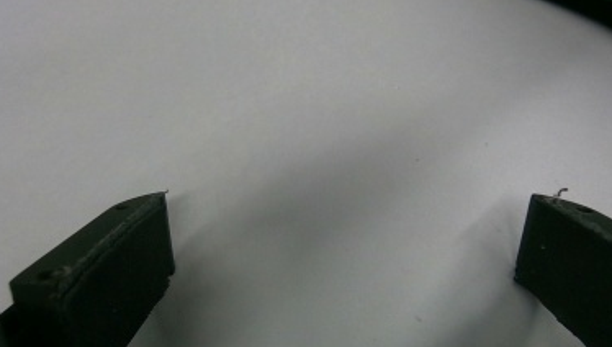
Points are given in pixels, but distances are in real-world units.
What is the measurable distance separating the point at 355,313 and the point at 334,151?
50mm

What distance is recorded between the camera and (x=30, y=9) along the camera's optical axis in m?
0.149

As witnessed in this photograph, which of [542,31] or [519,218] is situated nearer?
[519,218]

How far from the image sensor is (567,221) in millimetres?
72

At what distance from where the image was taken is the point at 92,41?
140mm

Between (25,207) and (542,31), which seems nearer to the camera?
(25,207)

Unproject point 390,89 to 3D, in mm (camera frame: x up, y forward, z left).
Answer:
(30, 128, -30)

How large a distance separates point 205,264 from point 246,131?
0.045 metres

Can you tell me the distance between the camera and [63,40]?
0.463 feet

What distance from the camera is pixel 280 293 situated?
9.7 cm

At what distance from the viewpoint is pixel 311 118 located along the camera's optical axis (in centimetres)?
12.2

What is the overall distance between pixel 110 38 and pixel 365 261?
129 mm

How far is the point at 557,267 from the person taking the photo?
0.246 feet

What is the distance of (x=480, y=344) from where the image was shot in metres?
0.090

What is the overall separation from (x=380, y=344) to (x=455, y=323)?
0.83 inches

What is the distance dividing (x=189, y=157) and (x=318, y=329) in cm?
6.7

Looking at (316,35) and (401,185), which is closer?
(401,185)

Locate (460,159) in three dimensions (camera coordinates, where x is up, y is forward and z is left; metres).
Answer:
(0.005, 0.114, -0.050)

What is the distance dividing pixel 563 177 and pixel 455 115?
3.9cm

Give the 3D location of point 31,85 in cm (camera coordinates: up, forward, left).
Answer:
(3.2, 13.1, 10.0)

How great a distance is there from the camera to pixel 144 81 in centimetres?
13.1
